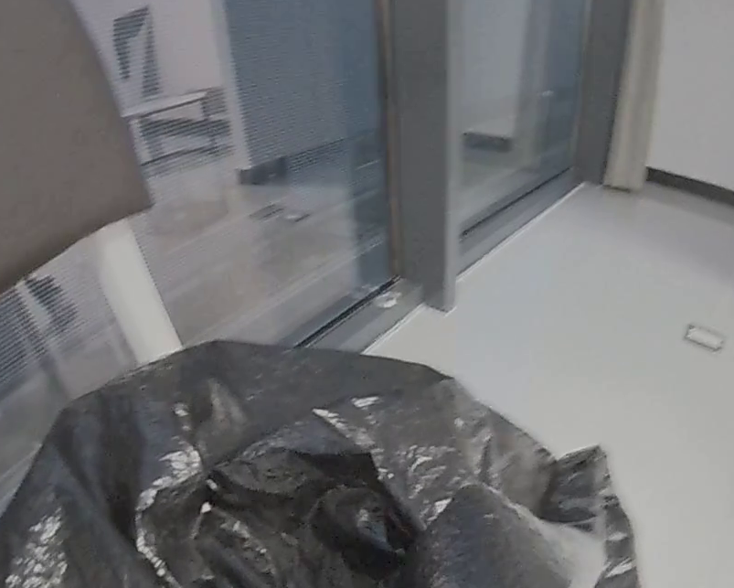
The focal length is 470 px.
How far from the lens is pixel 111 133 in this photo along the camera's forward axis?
303 millimetres

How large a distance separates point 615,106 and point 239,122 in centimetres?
192.5

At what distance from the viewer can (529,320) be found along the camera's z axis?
1.264 meters

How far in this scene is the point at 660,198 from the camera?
215.7cm

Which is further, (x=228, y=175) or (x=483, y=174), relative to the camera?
(x=483, y=174)

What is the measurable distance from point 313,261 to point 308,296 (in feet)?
0.281

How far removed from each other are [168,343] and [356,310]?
2.828 ft

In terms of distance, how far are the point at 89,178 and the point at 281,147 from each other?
707 mm

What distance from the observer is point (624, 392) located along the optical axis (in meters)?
0.987

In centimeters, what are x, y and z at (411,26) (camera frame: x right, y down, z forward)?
(8.9, -58.5, 100.5)

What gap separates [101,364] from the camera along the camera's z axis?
0.760 meters

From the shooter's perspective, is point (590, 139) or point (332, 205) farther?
point (590, 139)

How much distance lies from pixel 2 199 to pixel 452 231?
1.057 metres

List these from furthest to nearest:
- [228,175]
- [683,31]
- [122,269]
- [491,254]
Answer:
[683,31] > [491,254] > [228,175] > [122,269]

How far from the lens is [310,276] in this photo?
1125mm

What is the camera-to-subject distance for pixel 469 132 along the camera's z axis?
148.2 cm

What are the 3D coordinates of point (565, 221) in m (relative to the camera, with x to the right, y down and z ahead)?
(0.791, -0.317, 1.865)

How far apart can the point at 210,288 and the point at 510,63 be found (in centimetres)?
127.4

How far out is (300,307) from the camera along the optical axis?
112.2 centimetres

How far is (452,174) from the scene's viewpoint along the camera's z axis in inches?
45.11

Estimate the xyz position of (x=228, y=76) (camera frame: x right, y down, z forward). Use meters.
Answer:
(-0.244, -0.394, 0.831)

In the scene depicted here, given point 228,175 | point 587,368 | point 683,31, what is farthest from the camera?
point 683,31
